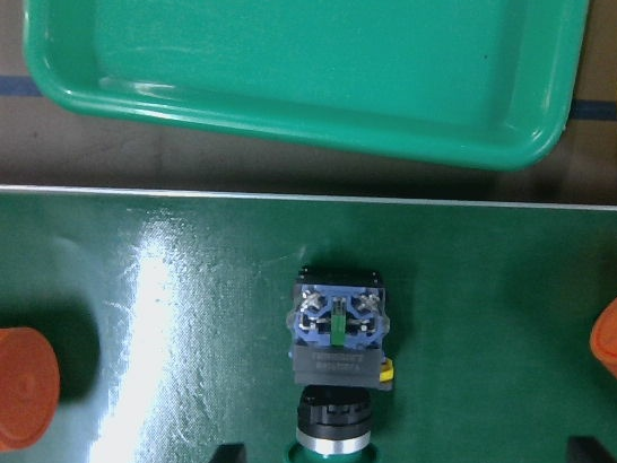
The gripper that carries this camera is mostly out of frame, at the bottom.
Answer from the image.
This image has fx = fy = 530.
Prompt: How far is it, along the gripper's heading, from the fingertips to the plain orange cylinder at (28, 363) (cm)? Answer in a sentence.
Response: Measured along the approach axis, the fingertips are short of the plain orange cylinder at (28, 363) by 4.1 cm.

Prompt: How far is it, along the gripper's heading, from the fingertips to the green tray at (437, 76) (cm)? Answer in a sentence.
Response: Measured along the approach axis, the fingertips are short of the green tray at (437, 76) by 11.9 cm.

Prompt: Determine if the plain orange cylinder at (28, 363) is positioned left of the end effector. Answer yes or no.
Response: yes

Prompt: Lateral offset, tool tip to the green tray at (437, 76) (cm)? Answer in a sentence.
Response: The left-right offset of the green tray at (437, 76) with respect to the end effector is 2.5 cm to the right.

